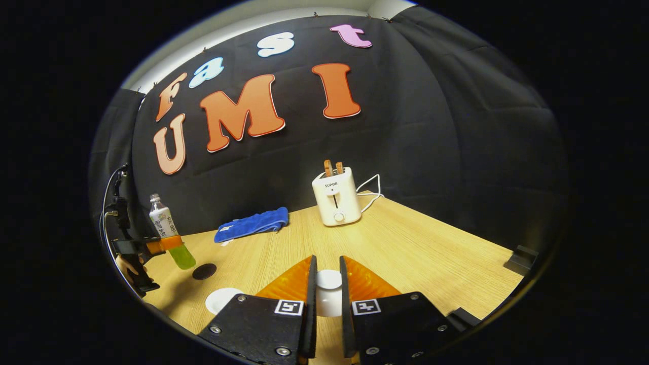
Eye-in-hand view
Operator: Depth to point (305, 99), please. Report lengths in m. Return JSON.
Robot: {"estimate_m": 0.562}
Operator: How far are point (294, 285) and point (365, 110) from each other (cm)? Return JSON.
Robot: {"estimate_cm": 69.0}
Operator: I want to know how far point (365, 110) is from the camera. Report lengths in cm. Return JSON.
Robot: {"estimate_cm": 59.5}
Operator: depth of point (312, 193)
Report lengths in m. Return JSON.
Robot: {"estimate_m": 0.663}
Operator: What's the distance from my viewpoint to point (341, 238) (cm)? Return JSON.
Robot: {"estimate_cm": 37.8}
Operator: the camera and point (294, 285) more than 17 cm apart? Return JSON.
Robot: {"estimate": false}
